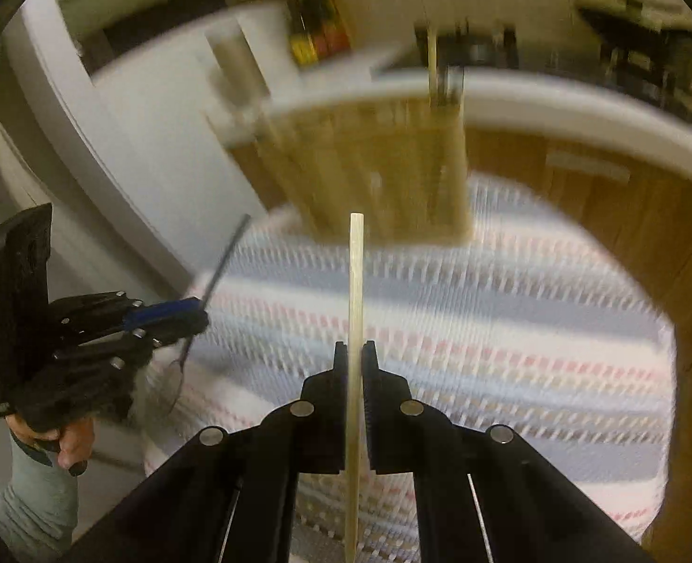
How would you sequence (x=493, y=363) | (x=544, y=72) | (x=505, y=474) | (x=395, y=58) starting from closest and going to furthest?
(x=505, y=474), (x=493, y=363), (x=544, y=72), (x=395, y=58)

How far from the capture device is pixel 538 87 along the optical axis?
0.810ft

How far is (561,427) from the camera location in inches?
5.97

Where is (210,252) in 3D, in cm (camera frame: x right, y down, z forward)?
(-30.3, -6.4, 59.6)

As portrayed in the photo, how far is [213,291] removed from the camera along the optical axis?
1.219 ft

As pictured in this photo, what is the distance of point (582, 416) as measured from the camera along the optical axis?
148mm

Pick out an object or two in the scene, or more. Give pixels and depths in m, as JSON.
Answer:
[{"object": "single wooden chopstick", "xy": [356, 278], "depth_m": 0.123}]

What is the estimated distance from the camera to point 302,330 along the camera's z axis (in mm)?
285

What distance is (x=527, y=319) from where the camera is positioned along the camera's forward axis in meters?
0.21

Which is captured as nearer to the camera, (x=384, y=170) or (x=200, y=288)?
(x=384, y=170)

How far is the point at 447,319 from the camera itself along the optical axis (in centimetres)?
23.9

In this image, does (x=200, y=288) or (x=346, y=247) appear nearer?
(x=346, y=247)

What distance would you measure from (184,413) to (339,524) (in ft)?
0.68

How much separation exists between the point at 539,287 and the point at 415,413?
8.37 inches

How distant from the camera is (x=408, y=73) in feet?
1.17

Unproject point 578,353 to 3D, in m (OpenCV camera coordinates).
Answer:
(0.191, 0.059, 0.176)

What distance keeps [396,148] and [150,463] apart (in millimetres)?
417

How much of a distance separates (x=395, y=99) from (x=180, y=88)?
481 mm
